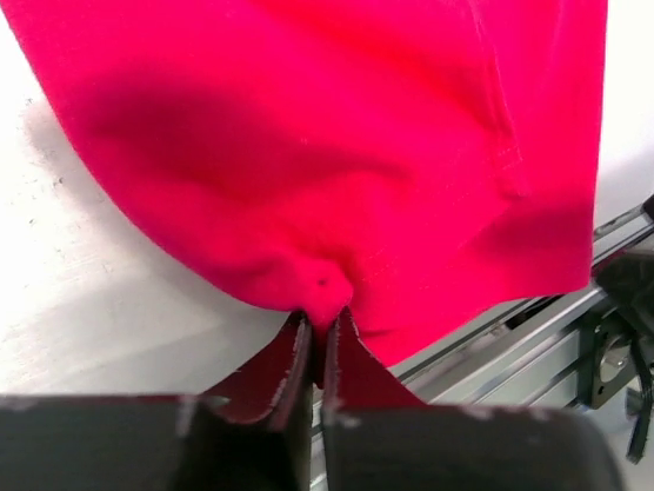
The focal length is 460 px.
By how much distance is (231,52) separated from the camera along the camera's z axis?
11.0 centimetres

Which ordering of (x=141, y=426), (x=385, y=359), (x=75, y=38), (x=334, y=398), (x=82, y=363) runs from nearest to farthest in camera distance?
(x=141, y=426) < (x=334, y=398) < (x=75, y=38) < (x=82, y=363) < (x=385, y=359)

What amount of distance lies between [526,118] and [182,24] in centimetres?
12.7

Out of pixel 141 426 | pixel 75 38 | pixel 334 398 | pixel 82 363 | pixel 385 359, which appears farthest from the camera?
pixel 385 359

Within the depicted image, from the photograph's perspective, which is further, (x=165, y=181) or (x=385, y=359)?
(x=385, y=359)

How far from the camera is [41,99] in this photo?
103mm

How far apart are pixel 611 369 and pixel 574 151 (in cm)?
15.3

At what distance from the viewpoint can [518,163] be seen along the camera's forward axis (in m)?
0.175

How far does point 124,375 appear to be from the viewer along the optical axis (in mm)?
126

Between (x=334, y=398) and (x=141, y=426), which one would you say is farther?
(x=334, y=398)

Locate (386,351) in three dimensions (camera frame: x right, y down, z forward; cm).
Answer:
(2.2, 3.9, 17.0)

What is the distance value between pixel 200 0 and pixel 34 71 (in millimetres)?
38

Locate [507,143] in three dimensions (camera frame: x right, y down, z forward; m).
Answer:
(0.067, -0.038, 0.170)

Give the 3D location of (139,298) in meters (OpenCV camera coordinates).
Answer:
(-0.050, 0.014, 0.124)

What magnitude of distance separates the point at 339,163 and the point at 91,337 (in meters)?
0.082

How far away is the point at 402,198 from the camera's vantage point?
15.3 cm

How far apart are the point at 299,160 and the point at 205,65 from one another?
34 mm

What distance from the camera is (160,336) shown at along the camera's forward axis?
0.129 meters

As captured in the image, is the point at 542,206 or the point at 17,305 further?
the point at 542,206

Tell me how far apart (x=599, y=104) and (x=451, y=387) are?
0.445 feet

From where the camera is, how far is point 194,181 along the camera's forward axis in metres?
0.119

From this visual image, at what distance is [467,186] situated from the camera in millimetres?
167

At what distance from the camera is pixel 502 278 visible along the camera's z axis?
19.1 centimetres
